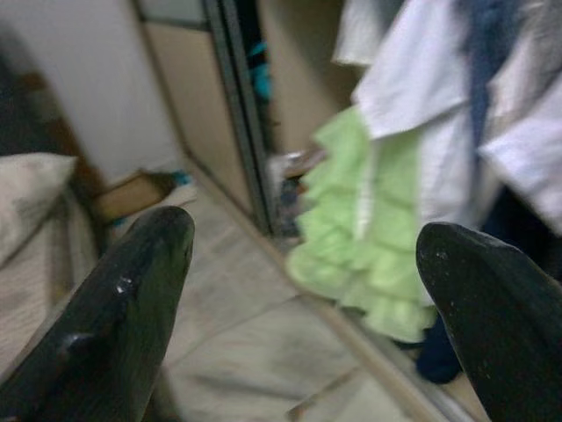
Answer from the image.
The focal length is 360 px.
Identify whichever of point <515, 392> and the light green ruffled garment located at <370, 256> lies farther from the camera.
I'd go with the light green ruffled garment located at <370, 256>.
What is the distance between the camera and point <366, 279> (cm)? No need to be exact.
Maybe 64cm.
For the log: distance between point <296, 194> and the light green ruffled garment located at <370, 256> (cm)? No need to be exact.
Roughly 39cm in a straight line.
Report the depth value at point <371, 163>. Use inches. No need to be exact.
Close to 23in.
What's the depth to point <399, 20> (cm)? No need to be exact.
44cm or so.
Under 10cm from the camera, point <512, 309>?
yes
